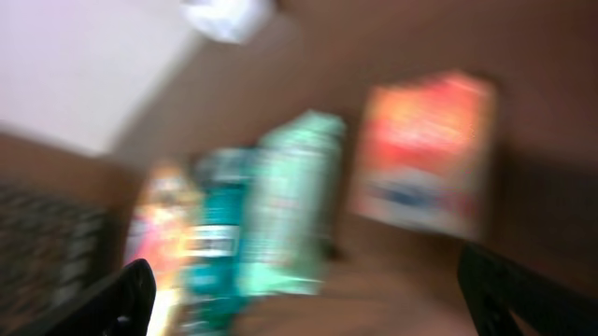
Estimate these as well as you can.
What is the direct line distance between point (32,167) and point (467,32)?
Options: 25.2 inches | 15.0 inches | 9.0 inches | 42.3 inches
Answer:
42.3 inches
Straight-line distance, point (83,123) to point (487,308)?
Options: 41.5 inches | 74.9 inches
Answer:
41.5 inches
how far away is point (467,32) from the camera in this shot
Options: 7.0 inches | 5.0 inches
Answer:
7.0 inches
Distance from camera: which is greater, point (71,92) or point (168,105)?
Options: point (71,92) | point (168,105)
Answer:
point (71,92)
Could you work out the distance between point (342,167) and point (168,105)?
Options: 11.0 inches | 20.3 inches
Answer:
20.3 inches
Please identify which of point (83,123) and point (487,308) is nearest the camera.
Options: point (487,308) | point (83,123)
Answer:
point (487,308)
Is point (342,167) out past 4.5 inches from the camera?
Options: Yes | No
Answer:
Yes
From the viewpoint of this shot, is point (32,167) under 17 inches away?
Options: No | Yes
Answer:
No
